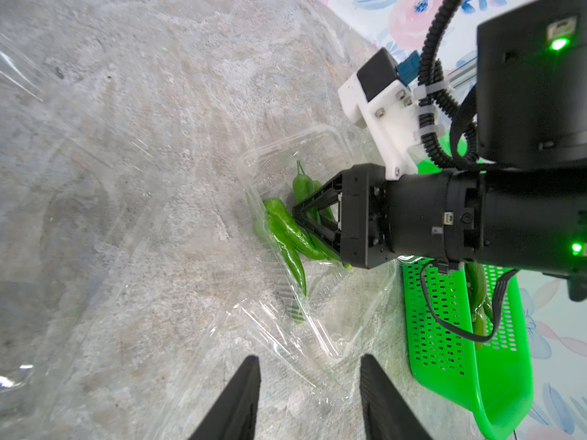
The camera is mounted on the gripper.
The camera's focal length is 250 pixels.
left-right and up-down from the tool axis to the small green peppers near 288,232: left by 2.1 centimeters and down by 2.1 centimeters
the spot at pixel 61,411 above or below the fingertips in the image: below
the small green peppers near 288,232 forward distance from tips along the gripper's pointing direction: 13.7 centimeters
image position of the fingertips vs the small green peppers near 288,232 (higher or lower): lower
